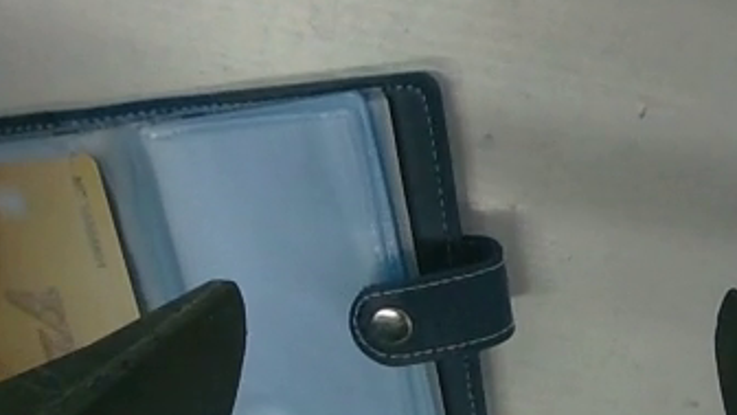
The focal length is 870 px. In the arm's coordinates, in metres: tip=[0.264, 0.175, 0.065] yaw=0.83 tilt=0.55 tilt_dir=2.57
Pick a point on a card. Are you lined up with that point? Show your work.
Card: pixel (18, 253)
Spot straight below the gripper: (511, 180)
Error right in the image ≈ -0.128 m
Error up in the image ≈ -0.021 m
Image right, in the arm's axes = (cos(yaw), sin(yaw)) = (cos(0.83), sin(0.83)) = (0.675, 0.738)
Image up, in the arm's axes = (-sin(yaw), cos(yaw)) = (-0.738, 0.675)
Move = error right * image right + error up * image up = -0.128 * (0.675, 0.738) + (-0.021) * (-0.738, 0.675) = (-0.071, -0.109) m
Target = tip + move = (0.264, 0.175) + (-0.071, -0.109) = (0.193, 0.066) m
Length of the move = sqrt((-0.071)^2 + (-0.109)^2) = 0.130 m
Lined up (within 0.02 m)? 0.130 >= 0.02, so no
